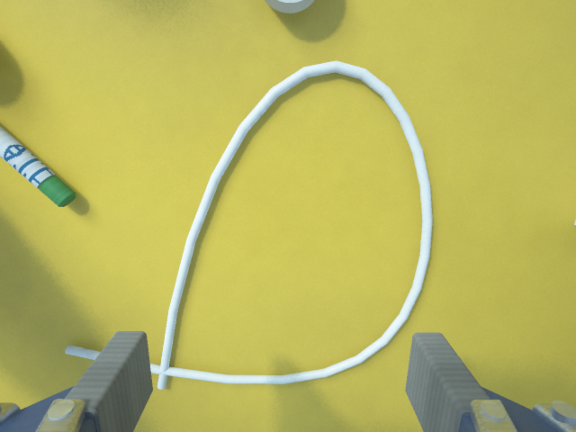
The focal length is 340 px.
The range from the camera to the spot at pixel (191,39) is 5.2 inches.
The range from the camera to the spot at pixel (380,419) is 7.4 inches.
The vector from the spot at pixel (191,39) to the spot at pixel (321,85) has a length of 2.1 inches.
